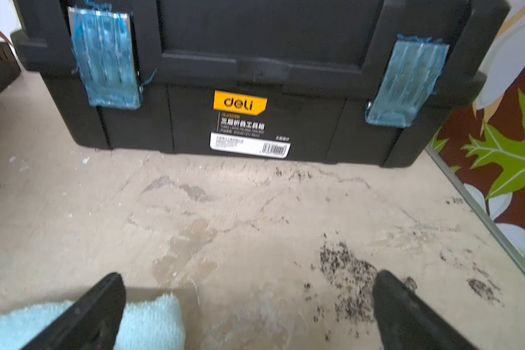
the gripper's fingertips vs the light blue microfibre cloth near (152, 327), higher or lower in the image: Higher
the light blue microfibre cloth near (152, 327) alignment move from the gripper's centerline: Left by 2 inches / down by 3 inches
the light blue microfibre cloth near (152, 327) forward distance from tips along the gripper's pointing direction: 1 inch
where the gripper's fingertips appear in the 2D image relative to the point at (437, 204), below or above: Below
